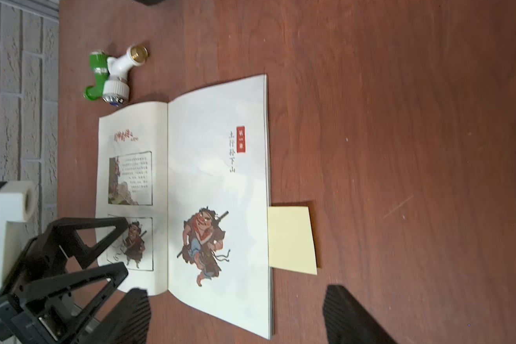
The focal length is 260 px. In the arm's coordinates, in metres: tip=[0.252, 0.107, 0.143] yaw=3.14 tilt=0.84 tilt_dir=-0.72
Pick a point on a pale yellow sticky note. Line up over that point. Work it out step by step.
Pale yellow sticky note: pixel (288, 220)
Where the gripper would land: (359, 232)
Error right in the picture ~ -0.060 m
Error up in the picture ~ 0.002 m
Picture right, in the arm's axes = (cos(yaw), sin(yaw)) = (cos(3.14), sin(3.14)) = (-1.000, 0.002)
Picture up, in the arm's axes = (-sin(yaw), cos(yaw)) = (-0.002, -1.000)
Move = error right * picture right + error up * picture up = -0.060 * (-1.000, 0.002) + 0.002 * (-0.002, -1.000) = (0.060, -0.002) m
Goal = tip + move = (0.252, 0.107) + (0.060, -0.002) = (0.312, 0.105) m
Distance to move = sqrt(0.060**2 + (-0.002)**2) = 0.060 m
Already lined up (within 0.02 m)? 0.060 >= 0.02, so no
